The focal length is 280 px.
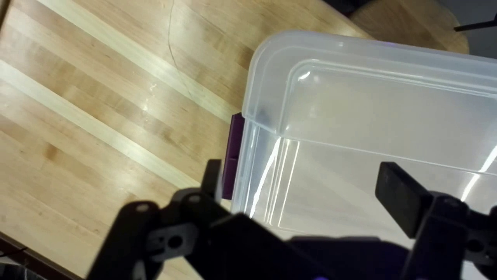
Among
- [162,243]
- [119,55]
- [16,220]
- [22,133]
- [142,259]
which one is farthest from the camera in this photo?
[16,220]

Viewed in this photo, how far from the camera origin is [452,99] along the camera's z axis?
237 millimetres

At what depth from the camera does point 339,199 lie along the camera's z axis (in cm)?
43.6

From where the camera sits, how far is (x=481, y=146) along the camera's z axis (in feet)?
0.817

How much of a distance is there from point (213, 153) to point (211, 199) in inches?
12.45

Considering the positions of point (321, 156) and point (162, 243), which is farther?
point (321, 156)

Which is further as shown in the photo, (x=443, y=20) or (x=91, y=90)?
(x=443, y=20)

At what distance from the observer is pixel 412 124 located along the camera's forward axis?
246 mm

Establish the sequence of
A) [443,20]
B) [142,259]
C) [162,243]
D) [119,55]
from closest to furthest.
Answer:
[142,259], [162,243], [119,55], [443,20]

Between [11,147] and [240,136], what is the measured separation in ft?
1.327

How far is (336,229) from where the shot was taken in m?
0.451

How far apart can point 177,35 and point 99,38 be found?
0.109 metres

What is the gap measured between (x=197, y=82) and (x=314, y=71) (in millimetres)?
210

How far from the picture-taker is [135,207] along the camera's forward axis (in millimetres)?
104

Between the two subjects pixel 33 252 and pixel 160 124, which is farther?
pixel 33 252

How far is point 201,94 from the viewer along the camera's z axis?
0.405 meters

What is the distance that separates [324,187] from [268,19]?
25.4 cm

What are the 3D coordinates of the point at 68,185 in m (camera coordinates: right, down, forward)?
(-0.294, 0.074, 0.465)

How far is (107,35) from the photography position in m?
0.393

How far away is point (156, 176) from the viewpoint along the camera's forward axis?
0.448m

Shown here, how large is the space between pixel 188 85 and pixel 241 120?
0.486 ft

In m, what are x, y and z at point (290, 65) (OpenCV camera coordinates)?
(0.034, -0.061, 0.234)

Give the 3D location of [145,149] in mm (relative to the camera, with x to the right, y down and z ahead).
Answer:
(-158, 15, 436)
